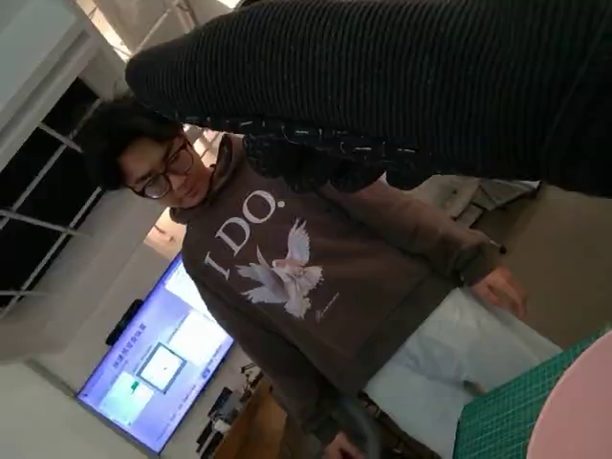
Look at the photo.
> Which one is farther, camera-wise: point (x=441, y=188) or point (x=225, y=226)?
point (x=441, y=188)
> If you stretched a string from point (x=387, y=207) straight to point (x=264, y=200), how long would it be? In millimeters, please.
213
> What's the range from the camera to the person @ (x=315, y=287)? In millimeters, please.
647
